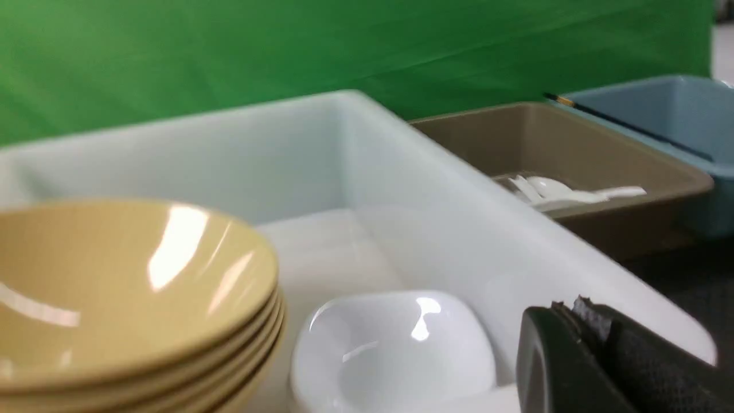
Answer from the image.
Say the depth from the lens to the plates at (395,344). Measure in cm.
Around 37.0 cm
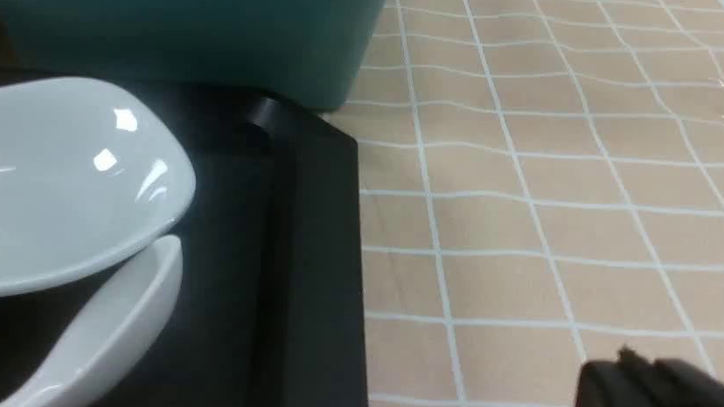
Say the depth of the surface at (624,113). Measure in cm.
Around 46.5 cm
